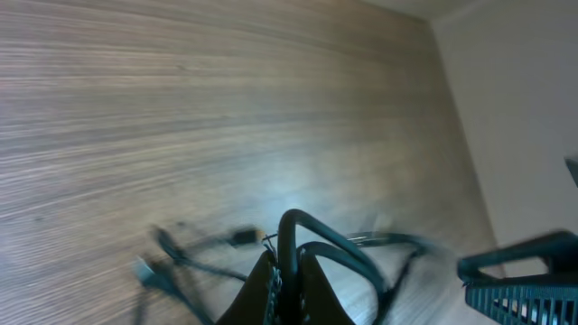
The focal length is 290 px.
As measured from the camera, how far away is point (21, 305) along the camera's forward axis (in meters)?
0.217

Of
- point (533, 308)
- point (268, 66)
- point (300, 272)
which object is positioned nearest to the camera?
point (300, 272)

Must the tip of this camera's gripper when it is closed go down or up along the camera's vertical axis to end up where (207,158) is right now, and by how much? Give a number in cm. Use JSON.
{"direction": "up", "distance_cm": 3.9}

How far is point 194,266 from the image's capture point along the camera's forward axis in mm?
298

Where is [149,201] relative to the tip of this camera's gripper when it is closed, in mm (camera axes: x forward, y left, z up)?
(190, 136, -4)

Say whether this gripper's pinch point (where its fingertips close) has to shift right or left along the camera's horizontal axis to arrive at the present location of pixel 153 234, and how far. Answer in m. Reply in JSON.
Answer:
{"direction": "left", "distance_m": 0.130}

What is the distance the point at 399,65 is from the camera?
64.5 centimetres

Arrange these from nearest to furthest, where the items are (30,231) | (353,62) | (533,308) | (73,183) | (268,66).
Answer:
(533,308)
(30,231)
(73,183)
(268,66)
(353,62)

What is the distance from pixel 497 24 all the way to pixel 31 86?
0.885 meters

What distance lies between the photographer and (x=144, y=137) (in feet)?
0.964

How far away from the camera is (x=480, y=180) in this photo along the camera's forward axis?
78.5 cm

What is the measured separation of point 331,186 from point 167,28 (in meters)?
0.298

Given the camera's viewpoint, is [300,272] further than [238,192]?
No

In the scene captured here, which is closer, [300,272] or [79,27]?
[300,272]

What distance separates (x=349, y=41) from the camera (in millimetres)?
547

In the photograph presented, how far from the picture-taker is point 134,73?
0.986 ft

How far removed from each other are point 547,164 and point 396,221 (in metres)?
0.449

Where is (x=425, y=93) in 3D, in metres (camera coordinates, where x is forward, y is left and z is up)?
(0.695, -0.325, 0.166)

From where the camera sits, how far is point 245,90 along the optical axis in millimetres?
381

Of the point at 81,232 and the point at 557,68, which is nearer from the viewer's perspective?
the point at 81,232

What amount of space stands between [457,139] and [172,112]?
0.711m

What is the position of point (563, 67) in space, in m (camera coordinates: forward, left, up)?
(0.623, -0.587, 0.206)

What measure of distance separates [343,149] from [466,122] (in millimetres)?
506

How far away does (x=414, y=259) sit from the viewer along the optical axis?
1.745 ft

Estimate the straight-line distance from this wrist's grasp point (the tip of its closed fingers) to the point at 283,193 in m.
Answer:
0.289

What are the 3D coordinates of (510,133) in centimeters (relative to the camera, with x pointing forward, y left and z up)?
(71.6, -54.6, 7.4)

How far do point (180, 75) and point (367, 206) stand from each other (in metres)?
0.339
